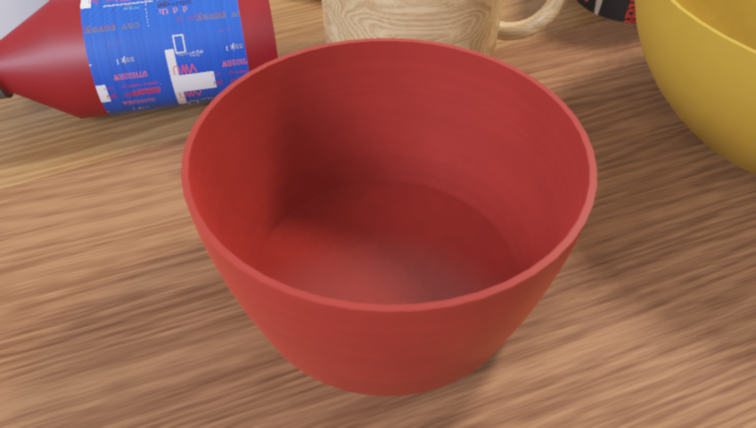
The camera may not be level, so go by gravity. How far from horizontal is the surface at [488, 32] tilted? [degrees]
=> 88°
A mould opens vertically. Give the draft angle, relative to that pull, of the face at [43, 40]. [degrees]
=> 43°
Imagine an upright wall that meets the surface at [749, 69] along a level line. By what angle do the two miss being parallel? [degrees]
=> 3°
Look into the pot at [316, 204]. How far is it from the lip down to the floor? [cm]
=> 7 cm
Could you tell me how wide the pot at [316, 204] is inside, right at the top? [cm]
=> 13 cm
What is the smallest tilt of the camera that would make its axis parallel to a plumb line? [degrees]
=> 44°
